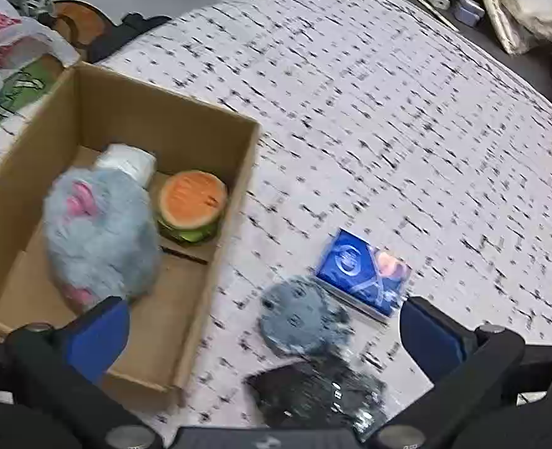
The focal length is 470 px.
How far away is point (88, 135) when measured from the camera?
36.3 centimetres

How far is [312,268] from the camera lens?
1.243 ft

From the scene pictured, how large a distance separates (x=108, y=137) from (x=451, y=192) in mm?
340

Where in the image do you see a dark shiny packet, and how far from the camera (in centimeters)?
[318, 390], 30.3 centimeters

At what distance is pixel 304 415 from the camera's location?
29.3cm

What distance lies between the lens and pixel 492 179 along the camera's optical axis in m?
0.493

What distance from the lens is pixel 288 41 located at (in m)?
0.525

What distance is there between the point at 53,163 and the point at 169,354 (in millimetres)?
171

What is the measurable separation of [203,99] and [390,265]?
244mm

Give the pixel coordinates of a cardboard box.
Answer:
(203, 269)

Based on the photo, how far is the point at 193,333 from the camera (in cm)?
23.5

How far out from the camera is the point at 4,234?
281 mm

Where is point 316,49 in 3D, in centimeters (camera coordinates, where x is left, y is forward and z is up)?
(-5.0, 53.5, 21.2)

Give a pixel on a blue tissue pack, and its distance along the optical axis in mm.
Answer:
(362, 275), 360 mm

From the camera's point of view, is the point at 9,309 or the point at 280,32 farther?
the point at 280,32

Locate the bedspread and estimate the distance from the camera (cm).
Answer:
(396, 126), 50.1 cm

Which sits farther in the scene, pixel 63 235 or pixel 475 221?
pixel 475 221

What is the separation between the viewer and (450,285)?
397 mm

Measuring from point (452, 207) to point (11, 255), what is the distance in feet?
1.325

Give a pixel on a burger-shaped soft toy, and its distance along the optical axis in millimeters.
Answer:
[192, 207], 338 millimeters

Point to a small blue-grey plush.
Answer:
(299, 316)

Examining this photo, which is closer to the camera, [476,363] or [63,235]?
[476,363]

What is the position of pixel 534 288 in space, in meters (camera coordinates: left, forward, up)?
(-0.260, 0.412, -0.068)
